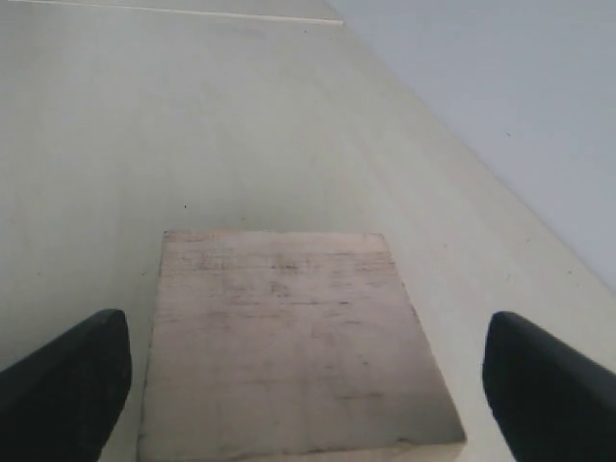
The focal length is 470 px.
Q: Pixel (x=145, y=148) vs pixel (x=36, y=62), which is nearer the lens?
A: pixel (x=145, y=148)
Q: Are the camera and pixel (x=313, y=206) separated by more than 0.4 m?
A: no
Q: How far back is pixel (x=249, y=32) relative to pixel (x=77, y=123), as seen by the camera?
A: about 0.196 m
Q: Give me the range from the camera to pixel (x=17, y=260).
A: about 0.237 m
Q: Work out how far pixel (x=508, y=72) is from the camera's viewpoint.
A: about 0.363 m
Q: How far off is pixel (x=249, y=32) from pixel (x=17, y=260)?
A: about 0.384 m
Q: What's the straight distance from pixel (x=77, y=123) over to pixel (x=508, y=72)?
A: about 0.320 m
